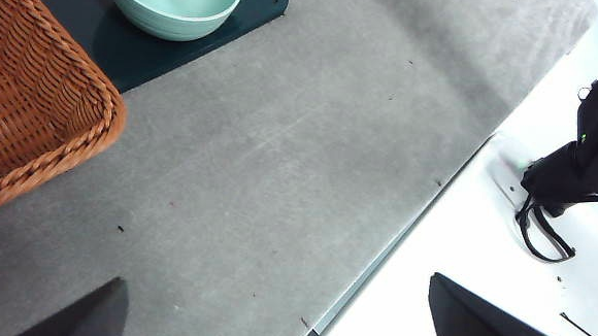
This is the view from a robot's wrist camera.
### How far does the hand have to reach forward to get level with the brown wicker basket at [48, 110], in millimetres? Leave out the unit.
241

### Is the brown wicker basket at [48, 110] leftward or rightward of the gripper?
left

